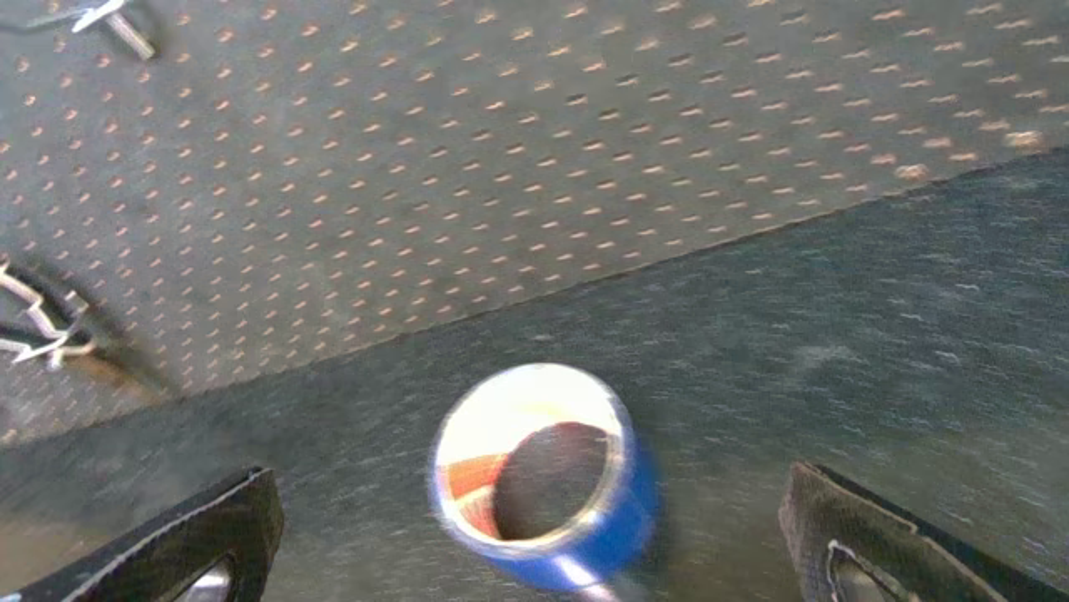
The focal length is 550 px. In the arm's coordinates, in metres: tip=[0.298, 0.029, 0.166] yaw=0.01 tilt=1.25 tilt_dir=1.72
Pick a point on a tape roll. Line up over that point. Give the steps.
Tape roll: at (537, 400)
Going straight down, the gripper lands: below the image
Offset right in the image ≈ -0.054 m
Offset up in the image ≈ 0.105 m
Image right, in the arm's axes = (cos(yaw), sin(yaw)) = (cos(0.01), sin(0.01)) = (1.000, 0.010)
Image up, in the arm's axes = (-sin(yaw), cos(yaw)) = (-0.010, 1.000)
Move = offset right × image right + offset up × image up = -0.054 × (1.000, 0.010) + 0.105 × (-0.010, 1.000) = (-0.055, 0.104) m
New position = tip + move = (0.298, 0.029) + (-0.055, 0.104) = (0.243, 0.133) m
Distance to move = √((-0.055)² + 0.104²) = 0.118 m
Lined up to begin with (within 0.02 m)? 0.118 ≥ 0.02, so no
